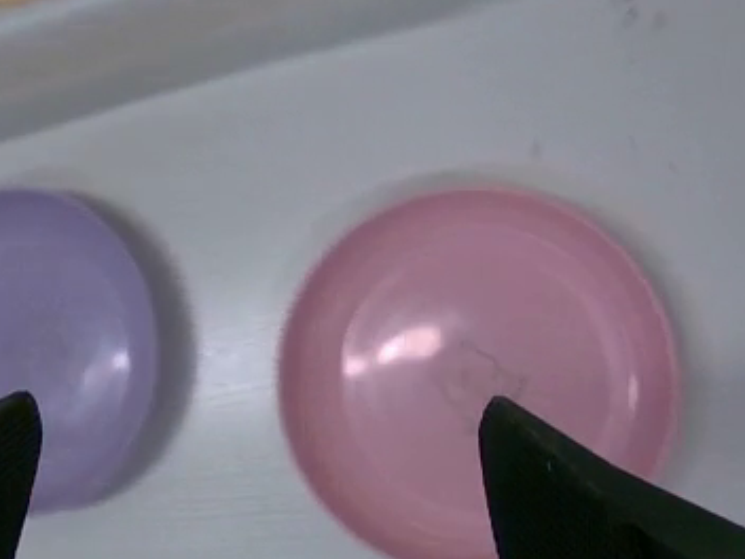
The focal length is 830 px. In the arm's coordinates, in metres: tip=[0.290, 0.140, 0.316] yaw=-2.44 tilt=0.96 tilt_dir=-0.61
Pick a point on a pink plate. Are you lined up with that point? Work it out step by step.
Pink plate: pixel (466, 297)
Going straight down, the gripper lands at: (482, 370)
Gap right in the picture ≈ -0.008 m
Gap up in the picture ≈ 0.038 m
Picture right, in the arm's axes = (cos(yaw), sin(yaw)) = (cos(-2.44), sin(-2.44)) = (-0.764, -0.645)
Picture up, in the arm's axes = (-sin(yaw), cos(yaw)) = (0.645, -0.764)
Move = gap right × picture right + gap up × picture up = -0.008 × (-0.764, -0.645) + 0.038 × (0.645, -0.764) = (0.031, -0.024) m
Target = tip + move = (0.290, 0.140) + (0.031, -0.024) = (0.321, 0.116) m
Length of the move = √(0.031² + (-0.024)²) = 0.039 m
Lined up (within 0.02 m)? 0.039 ≥ 0.02, so no
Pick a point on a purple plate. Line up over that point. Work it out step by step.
Purple plate: pixel (20, 293)
Going straight down, the gripper lands at: (482, 370)
Gap right in the picture ≈ -0.285 m
Gap up in the picture ≈ 0.044 m
Picture right, in the arm's axes = (cos(yaw), sin(yaw)) = (cos(-2.44), sin(-2.44)) = (-0.764, -0.645)
Picture up, in the arm's axes = (-sin(yaw), cos(yaw)) = (0.645, -0.764)
Move = gap right × picture right + gap up × picture up = -0.285 × (-0.764, -0.645) + 0.044 × (0.645, -0.764) = (0.246, 0.150) m
Target = tip + move = (0.290, 0.140) + (0.246, 0.150) = (0.536, 0.290) m
Length of the move = √(0.246² + 0.150²) = 0.288 m
Already lined up (within 0.02 m)? 0.288 ≥ 0.02, so no
